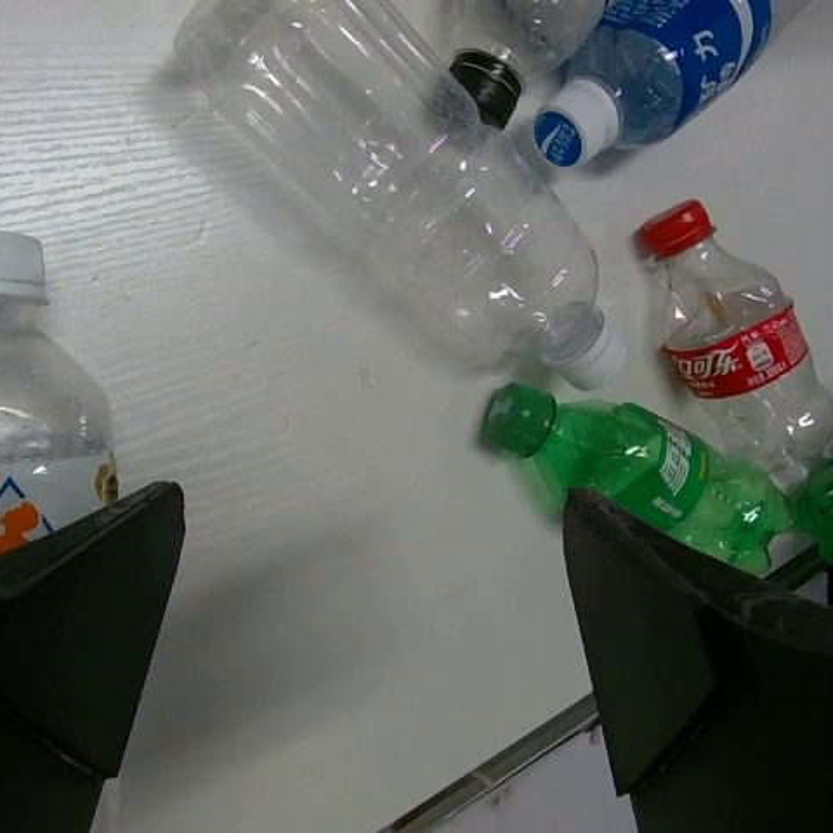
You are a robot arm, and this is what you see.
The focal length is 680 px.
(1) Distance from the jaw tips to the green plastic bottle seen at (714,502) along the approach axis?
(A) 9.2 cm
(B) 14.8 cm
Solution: A
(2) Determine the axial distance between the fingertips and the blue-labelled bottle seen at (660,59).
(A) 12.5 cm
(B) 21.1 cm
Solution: B
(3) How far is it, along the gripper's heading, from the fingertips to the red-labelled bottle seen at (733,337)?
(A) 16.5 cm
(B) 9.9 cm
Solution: A
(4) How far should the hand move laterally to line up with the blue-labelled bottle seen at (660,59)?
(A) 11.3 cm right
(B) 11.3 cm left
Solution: A
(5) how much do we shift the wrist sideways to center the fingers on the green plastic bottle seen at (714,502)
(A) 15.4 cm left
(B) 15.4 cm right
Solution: B
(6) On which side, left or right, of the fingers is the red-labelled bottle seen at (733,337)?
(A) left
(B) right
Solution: B
